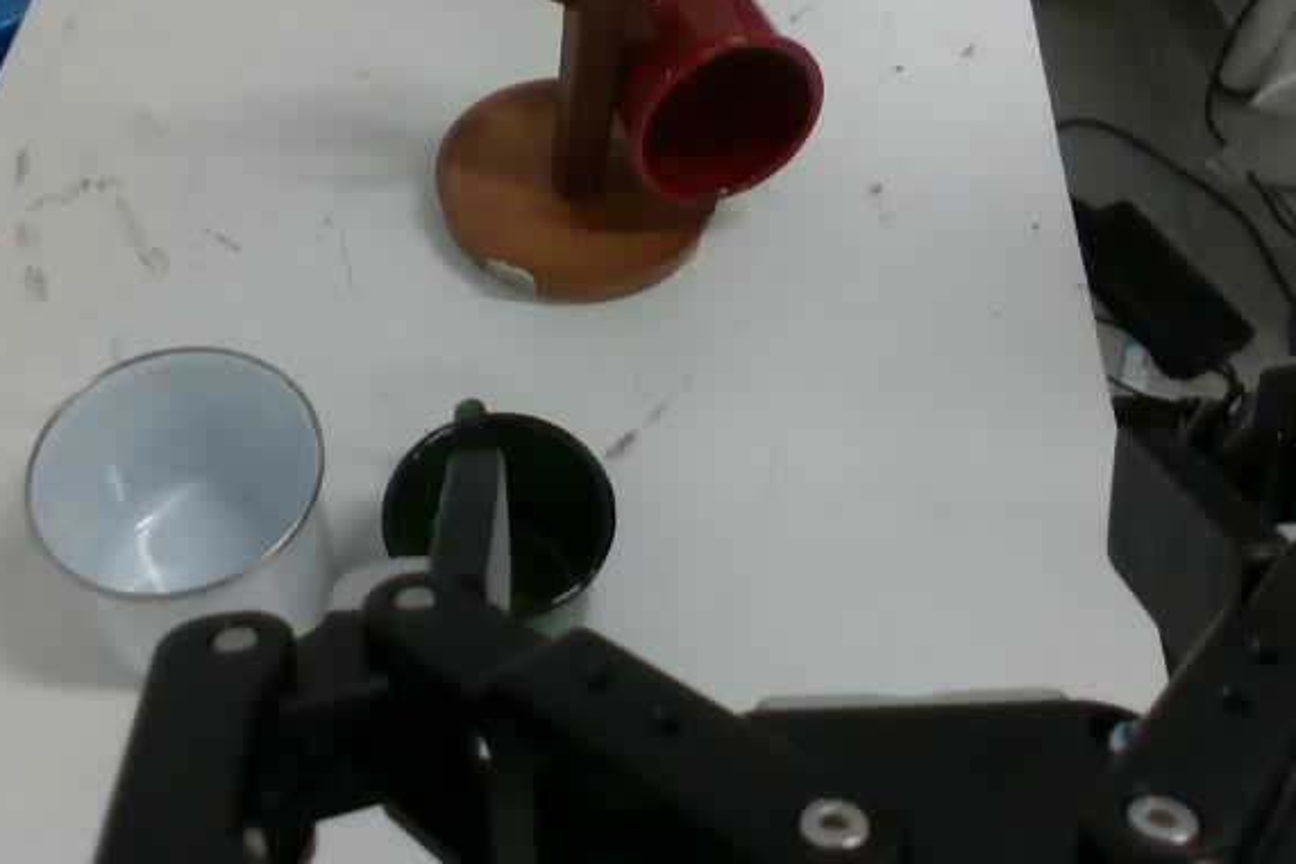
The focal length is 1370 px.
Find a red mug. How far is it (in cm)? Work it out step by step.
Location: (718, 91)
Edges: (625, 78), (820, 78)
Apparent size = 820 - 625 = 195 px
Real size ≈ 8.5 cm
Distance = focal length · real size / apparent size = 1370 · 8.5 / 195 = 59.7 cm
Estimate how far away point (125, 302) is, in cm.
61.8
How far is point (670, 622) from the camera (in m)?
0.546
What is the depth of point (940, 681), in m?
0.540
